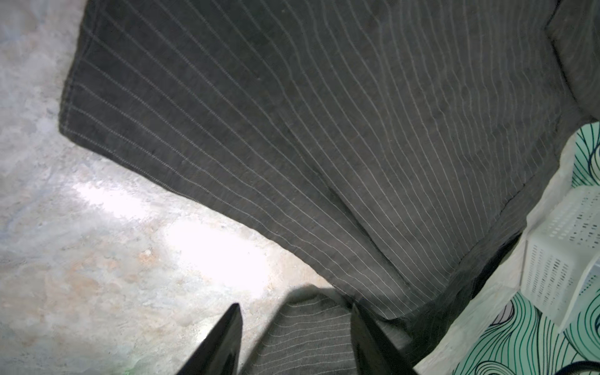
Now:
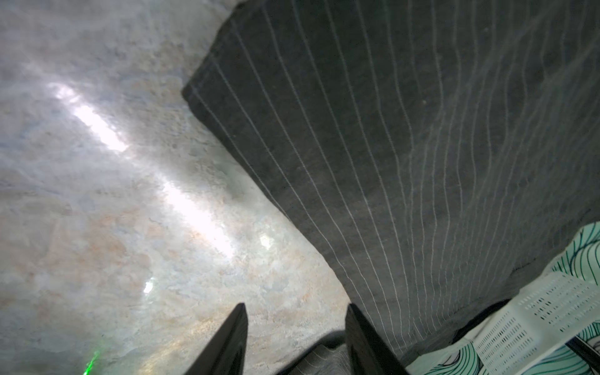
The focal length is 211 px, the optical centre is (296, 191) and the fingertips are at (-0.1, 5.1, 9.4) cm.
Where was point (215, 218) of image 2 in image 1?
[152, 242]
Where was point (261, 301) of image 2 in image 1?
[228, 298]
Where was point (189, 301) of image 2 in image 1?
[165, 311]
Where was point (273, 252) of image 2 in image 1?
[215, 255]
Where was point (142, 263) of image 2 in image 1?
[114, 290]
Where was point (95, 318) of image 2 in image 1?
[98, 339]
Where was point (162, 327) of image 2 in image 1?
[153, 338]
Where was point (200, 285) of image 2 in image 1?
[167, 296]
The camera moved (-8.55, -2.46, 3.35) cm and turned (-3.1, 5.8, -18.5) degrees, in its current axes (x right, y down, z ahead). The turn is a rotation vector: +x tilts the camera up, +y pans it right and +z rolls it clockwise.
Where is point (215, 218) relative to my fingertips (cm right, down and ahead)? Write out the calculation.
Match in image 1: (152, 242)
Lens distortion: small
With the camera's turn undone = (152, 242) rotated by (3.1, -5.8, 18.5) degrees = (112, 179)
Parallax in x = 112 − 215 = -103 px
Pixels from centre = 112 − 296 = -184 px
Depth = (focal length × move right − pixels from centre × move ahead) / parallax = (211 × (-8.55) − (-184) × 3.35) / (-103) = (-1804.05 − (-616.4)) / (-103) = -1187.65 / (-103) = 11.5 cm
Right of the camera = (x − centre x) × depth / focal length = (215 − 296) × 11.5 / 211 = -4.4 cm
Down from the camera = (y − centre y) × depth / focal length = (218 − 191) × 11.5 / 211 = 1.5 cm
From the fingertips = (right, down, depth) − fingertips = (-4.4, 1.5, 11.5) − (-0.1, 5.1, 9.4) = (-4.3, -3.6, 2.1) cm
Between the fingers? no
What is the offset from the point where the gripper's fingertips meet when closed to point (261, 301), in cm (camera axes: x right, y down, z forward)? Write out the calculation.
Match in image 1: (228, 298)
Lens distortion: small
With the camera's turn undone = (228, 298) rotated by (3.1, -5.8, 18.5) degrees = (176, 258)
Parallax in x = 176 − 261 = -85 px
Pixels from centre = 176 − 296 = -120 px
Depth = (focal length × move right − pixels from centre × move ahead) / parallax = (211 × (-8.55) − (-120) × 3.35) / (-85) = (-1804.05 − (-402)) / (-85) = -1402.05 / (-85) = 16.5 cm
Right of the camera ≈ -2.7 cm
Down from the camera ≈ 8.0 cm
From the fingertips = (right, down, depth) − fingertips = (-2.7, 8.0, 16.5) − (-0.1, 5.1, 9.4) = (-2.6, 2.9, 7.1) cm
Between the fingers? no
